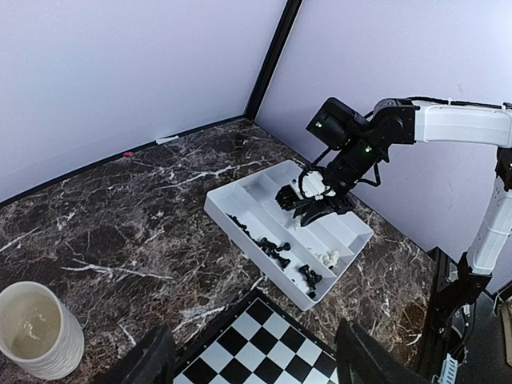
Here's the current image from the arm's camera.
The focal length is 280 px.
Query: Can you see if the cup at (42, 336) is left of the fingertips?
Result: Yes.
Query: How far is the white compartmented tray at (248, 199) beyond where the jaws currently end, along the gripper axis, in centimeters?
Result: 41.7
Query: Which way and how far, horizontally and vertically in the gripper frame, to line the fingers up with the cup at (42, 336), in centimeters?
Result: left: 25.8 / down: 17.1
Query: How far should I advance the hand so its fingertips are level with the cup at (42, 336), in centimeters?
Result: 8.3
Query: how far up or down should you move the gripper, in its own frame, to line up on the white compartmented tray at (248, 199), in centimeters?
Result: down: 13.9
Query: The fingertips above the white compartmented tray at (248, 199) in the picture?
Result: No.
